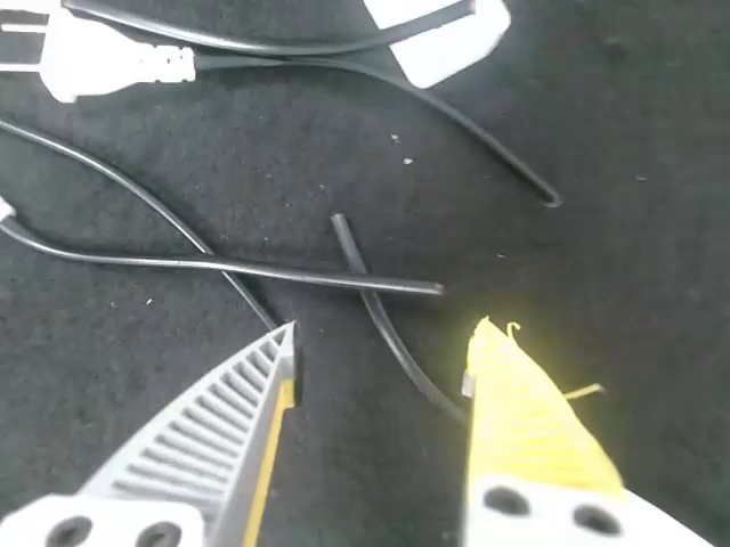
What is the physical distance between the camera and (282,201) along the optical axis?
0.525ft

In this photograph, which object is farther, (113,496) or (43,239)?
(43,239)

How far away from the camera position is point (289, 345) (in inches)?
4.55

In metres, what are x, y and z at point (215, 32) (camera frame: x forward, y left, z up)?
(0.158, 0.041, 0.070)

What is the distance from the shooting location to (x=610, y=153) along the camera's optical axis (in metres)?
0.176

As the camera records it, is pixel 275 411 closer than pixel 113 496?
No

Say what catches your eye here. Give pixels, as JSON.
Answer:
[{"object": "black cable", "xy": [405, 360]}]

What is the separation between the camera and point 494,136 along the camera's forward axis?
0.170 meters

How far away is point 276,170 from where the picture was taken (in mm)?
160

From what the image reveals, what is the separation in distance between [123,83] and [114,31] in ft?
0.046

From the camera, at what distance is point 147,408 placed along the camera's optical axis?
6.07 inches

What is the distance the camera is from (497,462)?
85mm

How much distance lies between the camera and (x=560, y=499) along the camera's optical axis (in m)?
0.074

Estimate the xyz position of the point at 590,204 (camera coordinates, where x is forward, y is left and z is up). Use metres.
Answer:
(0.174, -0.080, 0.020)

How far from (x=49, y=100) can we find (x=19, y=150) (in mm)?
17

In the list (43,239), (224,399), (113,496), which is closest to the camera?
(113,496)

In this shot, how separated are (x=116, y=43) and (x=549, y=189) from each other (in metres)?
0.137

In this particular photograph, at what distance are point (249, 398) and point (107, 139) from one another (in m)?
0.096
